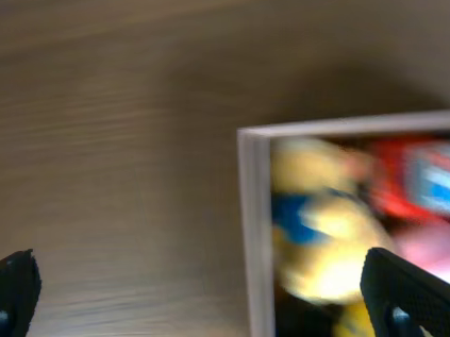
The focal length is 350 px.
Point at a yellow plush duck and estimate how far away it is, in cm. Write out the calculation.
Pixel: (328, 230)
Edge pixels: (331, 145), (331, 302)
Span in the image = 302 − 145 = 157 px
True span ≈ 10.9 cm
Distance = focal length × true span ÷ span in the image = 350 × 10.9 ÷ 157 = 24.3 cm
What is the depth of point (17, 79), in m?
0.34
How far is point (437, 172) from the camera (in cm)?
21.1
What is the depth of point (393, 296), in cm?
8.1
